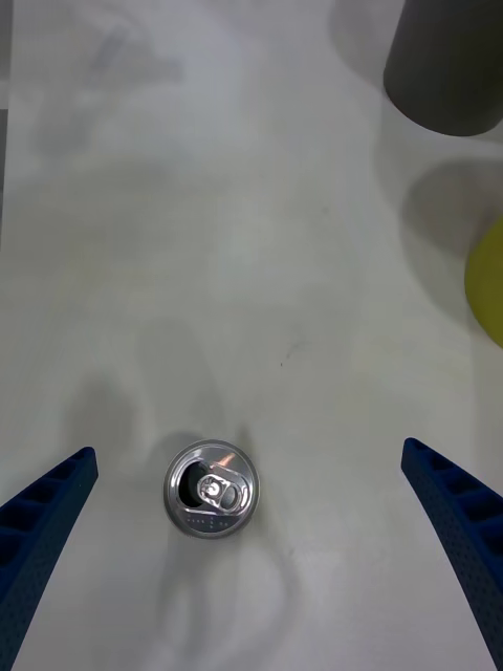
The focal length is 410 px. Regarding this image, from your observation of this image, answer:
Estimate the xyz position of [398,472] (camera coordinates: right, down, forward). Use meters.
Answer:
(0.121, 0.107, 0.328)

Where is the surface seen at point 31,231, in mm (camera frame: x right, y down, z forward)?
(-194, -97, 368)

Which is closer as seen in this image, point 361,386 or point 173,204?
point 361,386

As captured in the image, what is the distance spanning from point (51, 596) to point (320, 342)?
10.77 inches

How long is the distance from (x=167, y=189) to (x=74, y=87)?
165 mm

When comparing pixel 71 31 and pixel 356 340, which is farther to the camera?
pixel 71 31

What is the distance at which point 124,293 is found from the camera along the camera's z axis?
1.180 feet

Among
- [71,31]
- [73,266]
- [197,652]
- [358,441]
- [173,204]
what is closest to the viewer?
[197,652]

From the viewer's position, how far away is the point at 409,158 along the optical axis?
0.450m

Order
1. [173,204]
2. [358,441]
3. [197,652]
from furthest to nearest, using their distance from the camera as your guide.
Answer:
[173,204]
[358,441]
[197,652]

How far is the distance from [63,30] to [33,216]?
257 mm

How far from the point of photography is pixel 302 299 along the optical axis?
0.376 metres

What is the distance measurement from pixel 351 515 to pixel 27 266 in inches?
13.29

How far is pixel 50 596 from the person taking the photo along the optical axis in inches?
10.74

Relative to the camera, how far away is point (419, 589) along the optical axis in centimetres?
30.0

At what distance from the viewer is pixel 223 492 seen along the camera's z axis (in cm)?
21.5

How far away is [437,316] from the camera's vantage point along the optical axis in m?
0.382

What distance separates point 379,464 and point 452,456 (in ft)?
0.206

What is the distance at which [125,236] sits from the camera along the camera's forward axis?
1.247ft

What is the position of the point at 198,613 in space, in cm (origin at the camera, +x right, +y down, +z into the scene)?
(-3.4, 19.0, 28.1)

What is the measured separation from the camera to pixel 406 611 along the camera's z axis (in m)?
0.294

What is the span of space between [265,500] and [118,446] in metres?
0.119

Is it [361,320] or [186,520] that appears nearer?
[186,520]
